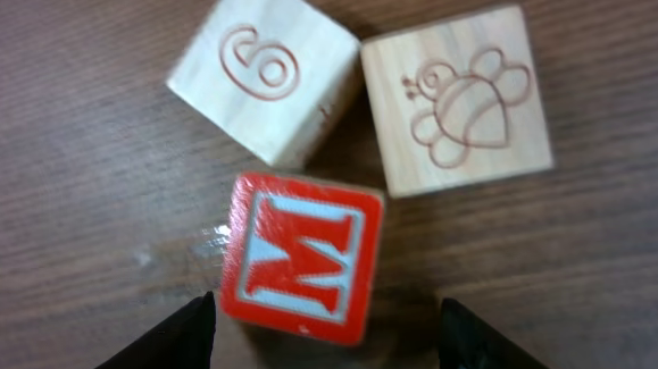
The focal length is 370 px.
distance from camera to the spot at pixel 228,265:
7.4 cm
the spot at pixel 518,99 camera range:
6.6 cm
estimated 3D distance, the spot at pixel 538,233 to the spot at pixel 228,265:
7.7 cm
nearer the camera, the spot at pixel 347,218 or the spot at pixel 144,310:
The spot at pixel 347,218
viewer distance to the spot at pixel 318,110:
7.6 cm
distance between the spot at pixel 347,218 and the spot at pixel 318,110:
2.3 cm
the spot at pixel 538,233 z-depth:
9.5 cm
